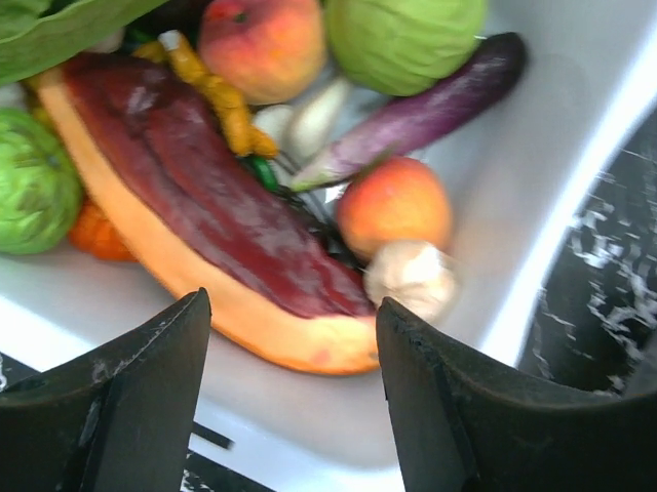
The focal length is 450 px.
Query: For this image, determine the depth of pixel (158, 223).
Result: about 9.3 inches
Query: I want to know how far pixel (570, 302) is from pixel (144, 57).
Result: about 13.1 inches
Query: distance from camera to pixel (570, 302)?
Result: about 13.0 inches
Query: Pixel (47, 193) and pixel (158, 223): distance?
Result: about 2.2 inches
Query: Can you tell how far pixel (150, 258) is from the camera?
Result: about 9.3 inches
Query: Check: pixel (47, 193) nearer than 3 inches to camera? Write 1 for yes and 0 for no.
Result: 0
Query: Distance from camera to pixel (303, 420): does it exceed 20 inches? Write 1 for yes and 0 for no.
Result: 0
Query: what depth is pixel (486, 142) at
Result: about 11.9 inches
